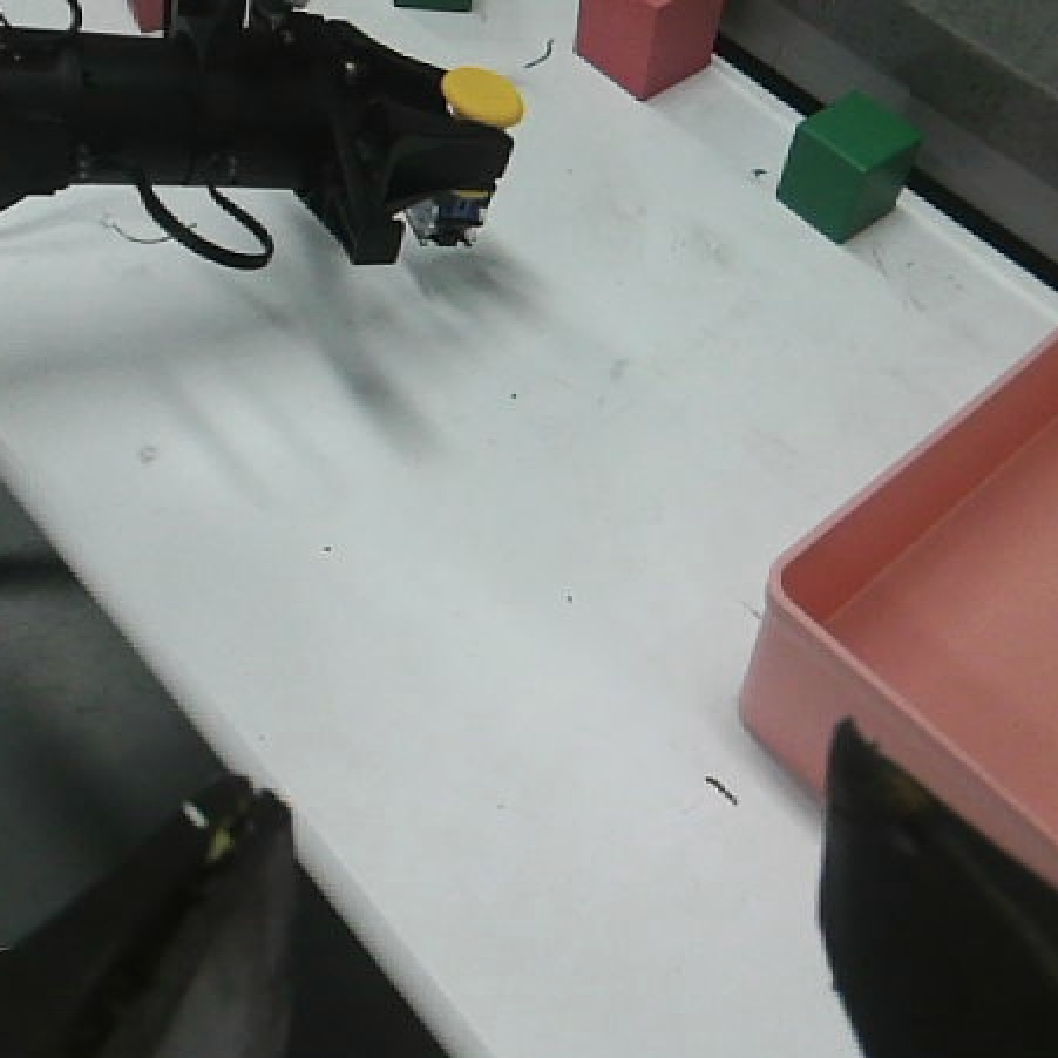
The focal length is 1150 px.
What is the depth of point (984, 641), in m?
0.48
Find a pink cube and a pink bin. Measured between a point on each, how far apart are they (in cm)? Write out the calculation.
Pink cube: at (646, 45), depth ≈ 65.0 cm
Pink bin: at (1042, 611), depth ≈ 49.6 cm
Gap across the image ≈ 34.2 cm
Depth gap = 65.0 − 49.6 = 15.4 cm
Straight-line distance = √(gap across the image² + depth gap²) = √(34.2² + 15.4²) = 37.5 cm
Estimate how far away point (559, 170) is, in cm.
64.2
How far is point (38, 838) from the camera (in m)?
1.20
